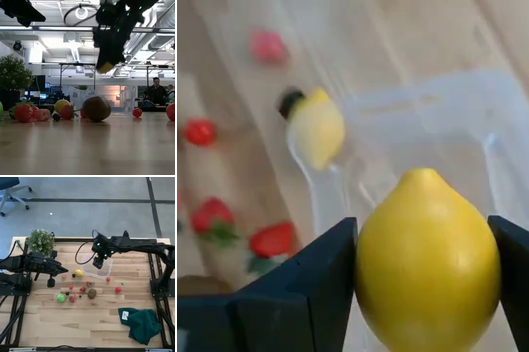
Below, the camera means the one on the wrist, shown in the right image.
The side-to-side move that centers the gripper on the tub at (506, 167) is 7.8 cm right.
The z-distance from the camera to the yellow lemon at (427, 256) is 7.7 cm.
To be level with the tub at (506, 167), the gripper must still advance 14.6 cm.
